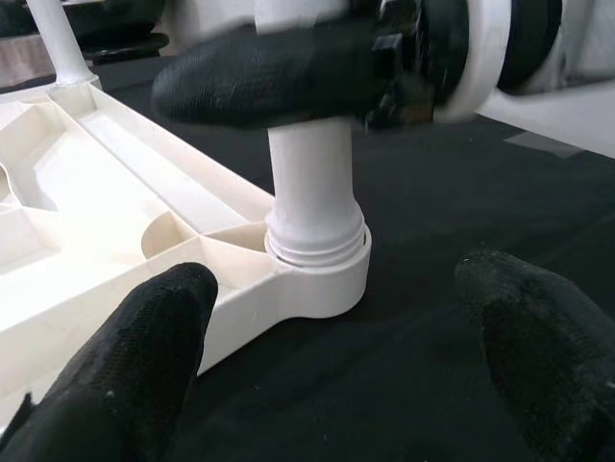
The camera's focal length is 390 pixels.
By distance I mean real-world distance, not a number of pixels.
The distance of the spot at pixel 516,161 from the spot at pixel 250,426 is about 13.3 inches.
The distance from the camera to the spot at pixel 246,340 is 8.6 inches.
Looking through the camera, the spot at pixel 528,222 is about 11.7 inches away.
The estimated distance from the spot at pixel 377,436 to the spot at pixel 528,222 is 8.1 inches.
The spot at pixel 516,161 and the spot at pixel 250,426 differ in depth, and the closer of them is the spot at pixel 250,426.
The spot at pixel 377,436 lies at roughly 7.0 inches from the camera.
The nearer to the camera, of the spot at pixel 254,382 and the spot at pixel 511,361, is the spot at pixel 511,361.
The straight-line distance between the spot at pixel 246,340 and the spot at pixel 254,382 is 1.0 inches.
